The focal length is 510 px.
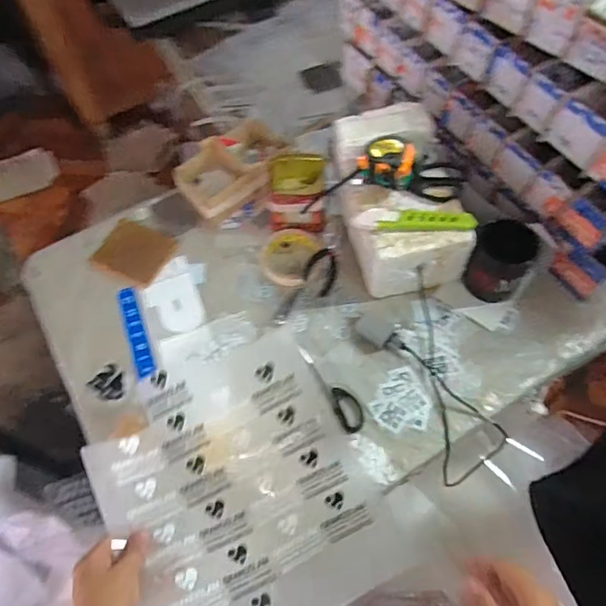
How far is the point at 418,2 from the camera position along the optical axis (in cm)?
78.4

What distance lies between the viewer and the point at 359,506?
597 millimetres

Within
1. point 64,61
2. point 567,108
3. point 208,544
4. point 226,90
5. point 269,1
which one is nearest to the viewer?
point 208,544

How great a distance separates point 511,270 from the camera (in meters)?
0.69

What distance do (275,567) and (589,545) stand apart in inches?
12.94

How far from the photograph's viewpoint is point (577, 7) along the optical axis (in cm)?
60.4

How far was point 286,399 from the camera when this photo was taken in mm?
605

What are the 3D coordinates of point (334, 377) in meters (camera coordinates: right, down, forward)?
(0.043, 0.103, 0.703)

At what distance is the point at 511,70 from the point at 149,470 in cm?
69.6

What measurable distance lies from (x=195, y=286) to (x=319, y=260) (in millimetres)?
197

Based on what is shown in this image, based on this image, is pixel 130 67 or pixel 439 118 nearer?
pixel 439 118

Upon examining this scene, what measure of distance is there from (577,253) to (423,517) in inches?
18.80

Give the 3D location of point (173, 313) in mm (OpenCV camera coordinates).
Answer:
(-196, 17, 778)

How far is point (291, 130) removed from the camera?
0.96 metres

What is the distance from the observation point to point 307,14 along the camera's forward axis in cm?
124.1

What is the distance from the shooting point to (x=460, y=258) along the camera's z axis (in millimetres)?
731

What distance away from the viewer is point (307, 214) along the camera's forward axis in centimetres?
80.8

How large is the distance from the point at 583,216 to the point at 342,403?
0.40 meters

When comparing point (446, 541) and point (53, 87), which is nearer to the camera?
point (446, 541)

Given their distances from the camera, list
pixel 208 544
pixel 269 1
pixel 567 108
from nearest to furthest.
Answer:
pixel 208 544 → pixel 567 108 → pixel 269 1

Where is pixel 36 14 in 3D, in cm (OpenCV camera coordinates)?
(-91.9, -99.5, 177.1)

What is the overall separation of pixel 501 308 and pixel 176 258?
50.5 cm
